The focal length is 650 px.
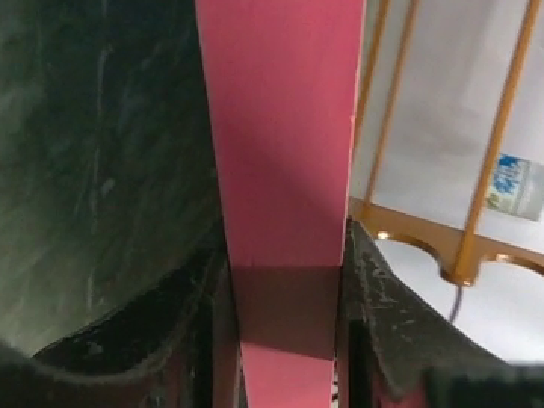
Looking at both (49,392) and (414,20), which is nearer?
(49,392)

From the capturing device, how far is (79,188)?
0.275m

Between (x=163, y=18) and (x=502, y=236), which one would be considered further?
(x=502, y=236)

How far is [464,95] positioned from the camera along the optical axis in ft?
2.796

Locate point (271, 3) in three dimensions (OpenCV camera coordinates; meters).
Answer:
(0.000, -0.024, 0.076)

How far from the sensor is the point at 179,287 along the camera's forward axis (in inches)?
3.96

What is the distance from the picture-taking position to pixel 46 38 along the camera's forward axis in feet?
0.745

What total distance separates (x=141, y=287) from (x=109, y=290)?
0.034 metres

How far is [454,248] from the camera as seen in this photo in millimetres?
753

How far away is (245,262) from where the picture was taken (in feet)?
0.381

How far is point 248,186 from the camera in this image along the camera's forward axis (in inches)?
3.98

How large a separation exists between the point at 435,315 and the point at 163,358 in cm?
3.8

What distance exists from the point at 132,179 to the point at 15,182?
79mm

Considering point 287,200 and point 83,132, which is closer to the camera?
point 287,200

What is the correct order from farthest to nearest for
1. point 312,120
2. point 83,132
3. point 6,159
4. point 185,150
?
point 185,150
point 83,132
point 6,159
point 312,120

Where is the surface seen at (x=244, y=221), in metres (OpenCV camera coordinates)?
(-0.004, 0.003, 0.107)

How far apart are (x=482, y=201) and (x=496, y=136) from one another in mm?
71

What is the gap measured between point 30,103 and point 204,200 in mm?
179

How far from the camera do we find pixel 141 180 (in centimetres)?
32.1

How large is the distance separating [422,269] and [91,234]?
753 millimetres

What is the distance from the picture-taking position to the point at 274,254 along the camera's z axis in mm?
114

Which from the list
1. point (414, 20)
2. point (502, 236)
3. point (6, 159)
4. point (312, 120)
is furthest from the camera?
point (502, 236)

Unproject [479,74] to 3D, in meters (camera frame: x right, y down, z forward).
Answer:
(0.276, -0.171, 0.835)
